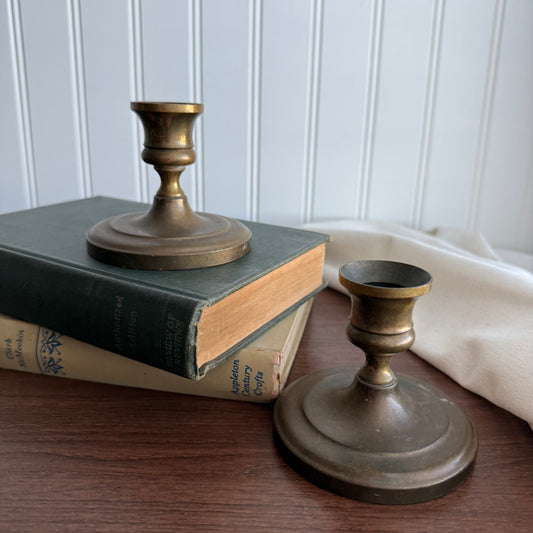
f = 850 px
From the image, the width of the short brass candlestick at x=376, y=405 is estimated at eight centimetres.
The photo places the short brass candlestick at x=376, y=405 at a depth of thirty-seven centimetres.
